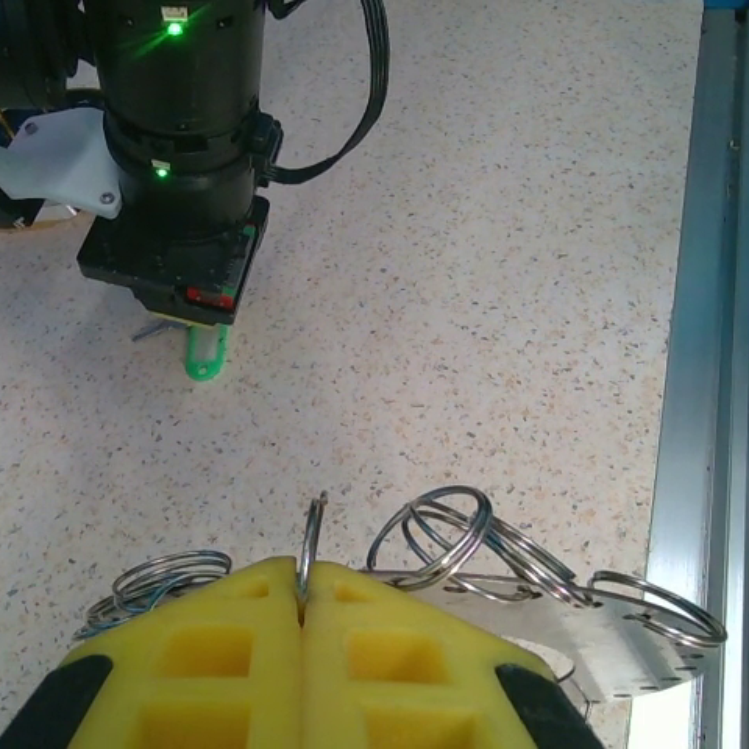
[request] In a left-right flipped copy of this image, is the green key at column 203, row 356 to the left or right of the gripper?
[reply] right
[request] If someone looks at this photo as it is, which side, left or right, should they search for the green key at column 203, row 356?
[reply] left
